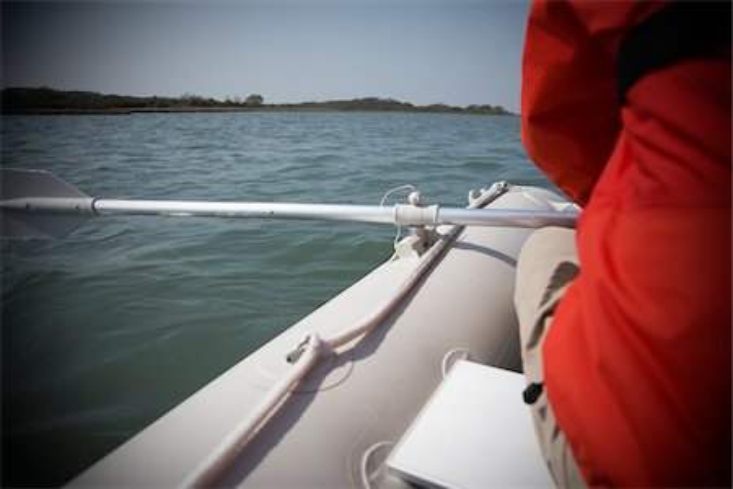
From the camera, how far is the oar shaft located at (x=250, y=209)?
About 42.7 inches

